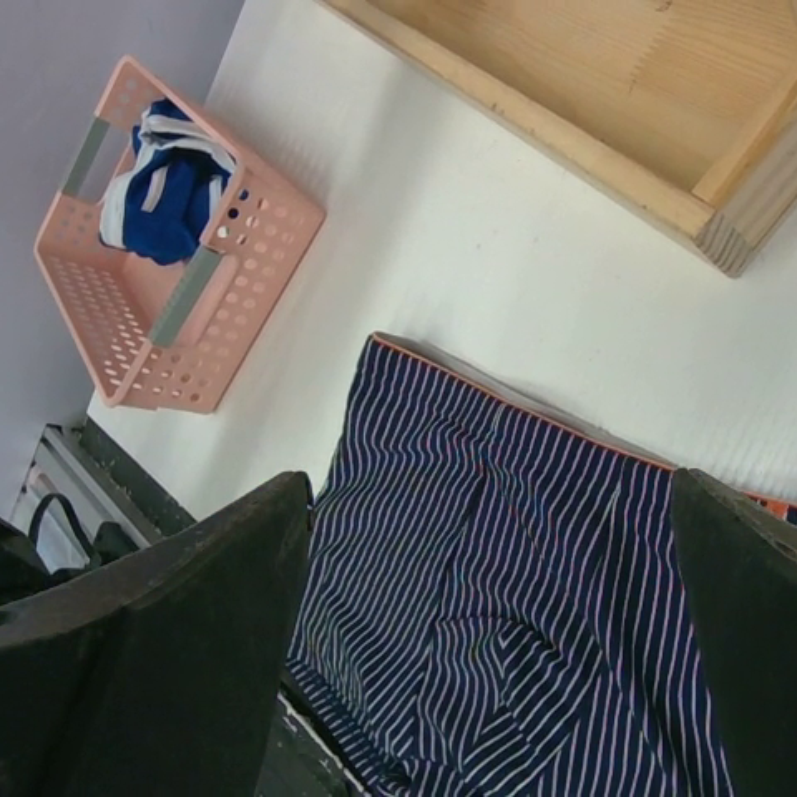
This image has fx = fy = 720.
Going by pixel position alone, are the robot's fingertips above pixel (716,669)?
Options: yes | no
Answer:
yes
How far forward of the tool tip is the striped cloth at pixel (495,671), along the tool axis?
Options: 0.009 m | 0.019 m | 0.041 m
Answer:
0.041 m
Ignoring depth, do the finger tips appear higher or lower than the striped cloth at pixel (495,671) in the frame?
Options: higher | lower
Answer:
higher
